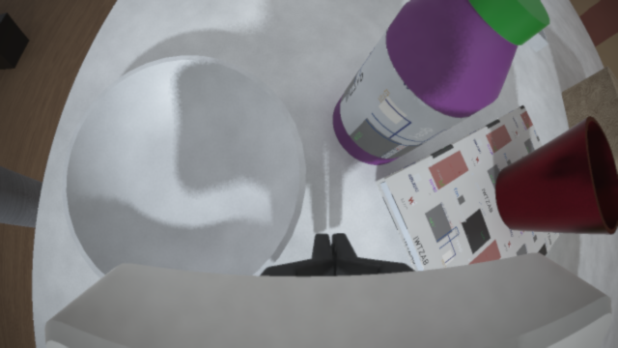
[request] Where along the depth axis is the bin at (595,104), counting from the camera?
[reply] About 20.1 centimetres.
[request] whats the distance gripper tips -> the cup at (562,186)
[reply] About 13.5 centimetres.
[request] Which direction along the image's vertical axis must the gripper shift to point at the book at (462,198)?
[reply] Up.
